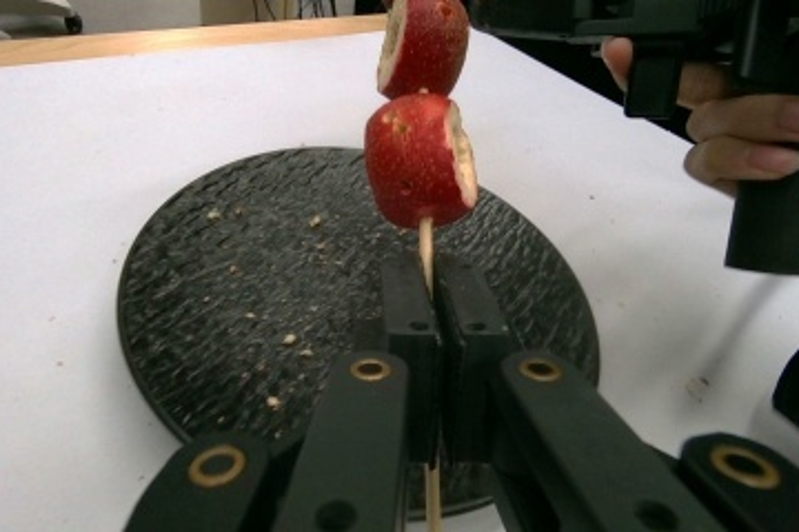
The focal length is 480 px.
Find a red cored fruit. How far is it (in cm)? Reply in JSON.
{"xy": [418, 149], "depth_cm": 9.2}
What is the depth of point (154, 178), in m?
0.272
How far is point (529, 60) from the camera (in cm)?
53.1
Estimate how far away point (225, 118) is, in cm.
33.0
